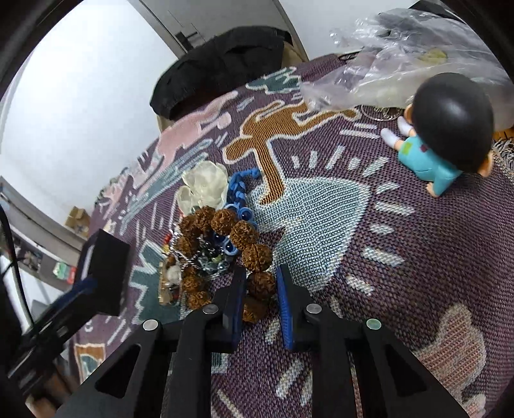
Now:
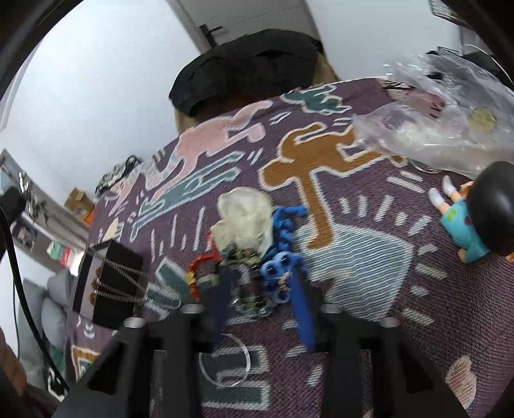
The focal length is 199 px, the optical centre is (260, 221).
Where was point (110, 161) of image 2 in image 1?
[104, 176]
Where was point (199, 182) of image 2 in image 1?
[176, 171]
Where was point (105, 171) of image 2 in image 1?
[102, 186]
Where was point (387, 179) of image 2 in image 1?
[339, 133]
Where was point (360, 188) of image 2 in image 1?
[311, 144]
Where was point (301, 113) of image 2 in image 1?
[263, 96]
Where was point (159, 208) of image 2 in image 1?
[143, 201]
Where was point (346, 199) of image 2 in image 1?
[297, 156]
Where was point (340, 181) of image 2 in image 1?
[292, 143]
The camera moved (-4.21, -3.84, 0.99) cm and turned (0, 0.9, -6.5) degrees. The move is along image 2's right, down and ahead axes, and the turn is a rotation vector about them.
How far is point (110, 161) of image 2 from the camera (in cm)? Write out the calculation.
Same point in image 1: (104, 176)
Lens distortion: too large to triangulate
Depth ≈ 152.7 cm
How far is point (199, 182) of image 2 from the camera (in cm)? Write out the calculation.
Same point in image 1: (176, 171)
Lens distortion: too large to triangulate
Depth ≈ 28.7 cm
